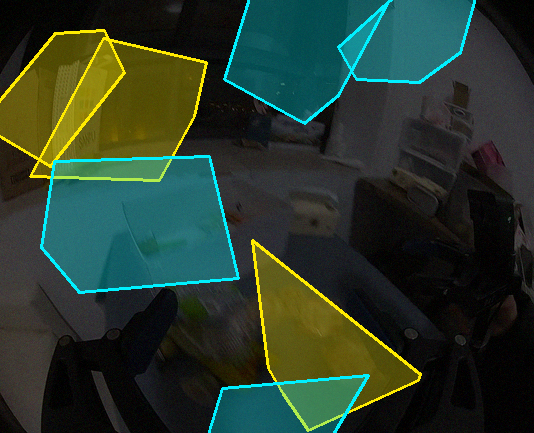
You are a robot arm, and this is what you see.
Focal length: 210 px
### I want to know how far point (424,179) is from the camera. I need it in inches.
24.4

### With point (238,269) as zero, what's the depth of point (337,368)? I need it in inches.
-5.3

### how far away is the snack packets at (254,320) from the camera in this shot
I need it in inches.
9.4

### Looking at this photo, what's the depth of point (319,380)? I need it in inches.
8.9

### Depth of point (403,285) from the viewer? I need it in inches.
43.1

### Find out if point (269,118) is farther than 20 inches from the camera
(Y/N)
Y.

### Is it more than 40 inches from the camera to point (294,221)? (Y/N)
N.

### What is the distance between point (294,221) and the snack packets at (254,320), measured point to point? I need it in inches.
12.2

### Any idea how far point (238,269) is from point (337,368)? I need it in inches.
9.2

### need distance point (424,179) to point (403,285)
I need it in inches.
31.1

